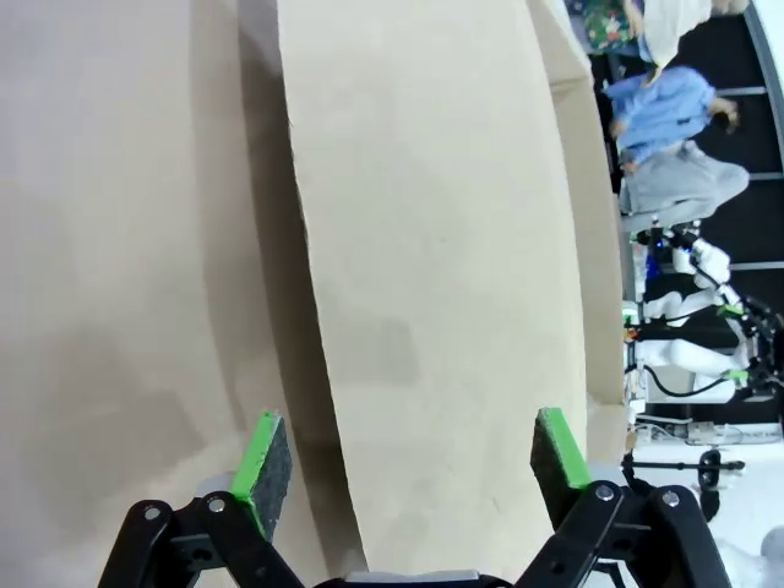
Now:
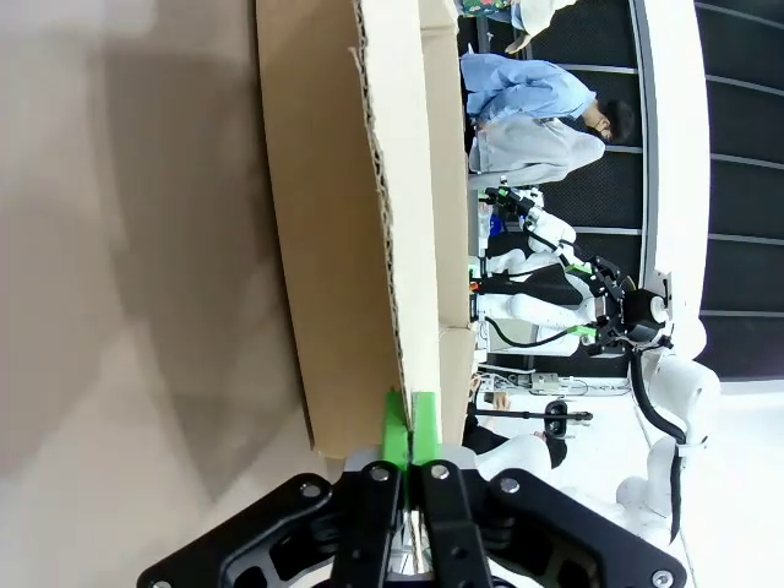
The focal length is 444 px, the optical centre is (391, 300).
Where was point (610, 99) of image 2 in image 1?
[745, 123]
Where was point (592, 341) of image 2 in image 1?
[744, 384]
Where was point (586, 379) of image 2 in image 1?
[740, 426]
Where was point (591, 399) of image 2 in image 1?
[744, 448]
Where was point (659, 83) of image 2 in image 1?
out of view
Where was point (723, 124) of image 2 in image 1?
out of view
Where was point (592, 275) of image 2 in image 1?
[743, 315]
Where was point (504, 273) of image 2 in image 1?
[661, 318]
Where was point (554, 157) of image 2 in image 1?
[701, 192]
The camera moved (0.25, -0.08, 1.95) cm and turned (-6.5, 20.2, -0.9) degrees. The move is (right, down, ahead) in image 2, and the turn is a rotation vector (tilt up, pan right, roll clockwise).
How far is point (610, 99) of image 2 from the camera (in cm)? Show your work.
In image 1: (745, 123)
Lens distortion: too large to triangulate
Depth by eye ≈ 370.1 cm
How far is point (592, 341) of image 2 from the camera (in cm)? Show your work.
In image 1: (744, 384)
Lens distortion: too large to triangulate
Depth by eye ≈ 59.0 cm
